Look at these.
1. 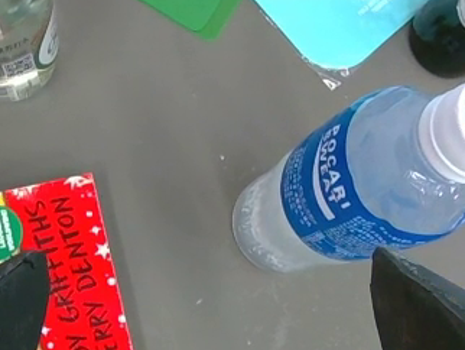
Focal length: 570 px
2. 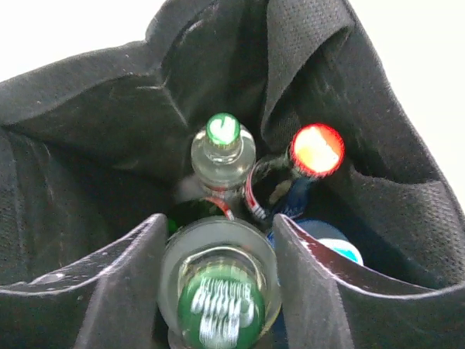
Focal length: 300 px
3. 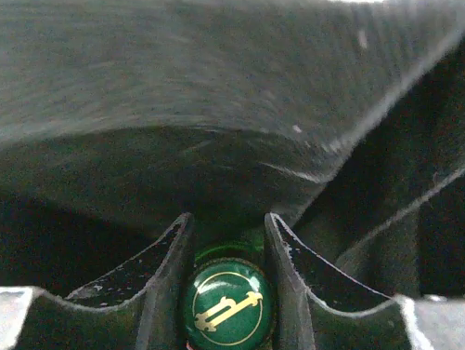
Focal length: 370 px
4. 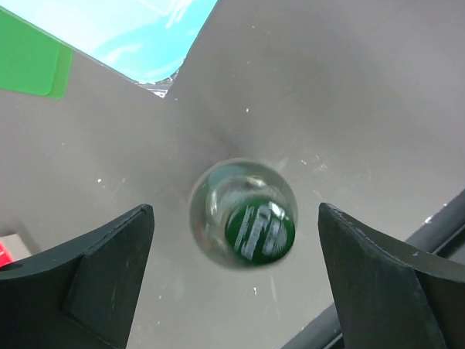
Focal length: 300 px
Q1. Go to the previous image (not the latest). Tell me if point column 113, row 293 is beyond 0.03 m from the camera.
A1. yes

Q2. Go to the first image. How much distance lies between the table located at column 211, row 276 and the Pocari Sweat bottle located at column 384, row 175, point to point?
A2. 0.175 m

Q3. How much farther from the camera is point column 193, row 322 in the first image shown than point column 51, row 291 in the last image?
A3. 0.271 m

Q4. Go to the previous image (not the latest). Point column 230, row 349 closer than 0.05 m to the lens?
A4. no

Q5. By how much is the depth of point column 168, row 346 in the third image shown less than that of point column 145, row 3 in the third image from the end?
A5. 0.203 m

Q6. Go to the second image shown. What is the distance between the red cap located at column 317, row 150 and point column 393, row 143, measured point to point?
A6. 0.033 m

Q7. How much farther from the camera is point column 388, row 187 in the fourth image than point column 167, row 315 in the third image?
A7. 0.207 m

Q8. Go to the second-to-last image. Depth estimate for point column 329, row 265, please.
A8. 0.094 m

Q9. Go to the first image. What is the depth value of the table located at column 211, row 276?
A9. 0.350 m

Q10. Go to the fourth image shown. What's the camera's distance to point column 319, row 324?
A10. 0.286 m

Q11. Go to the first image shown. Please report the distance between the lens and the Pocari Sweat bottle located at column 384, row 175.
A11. 0.201 m

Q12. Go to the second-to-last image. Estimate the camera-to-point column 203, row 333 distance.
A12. 0.103 m

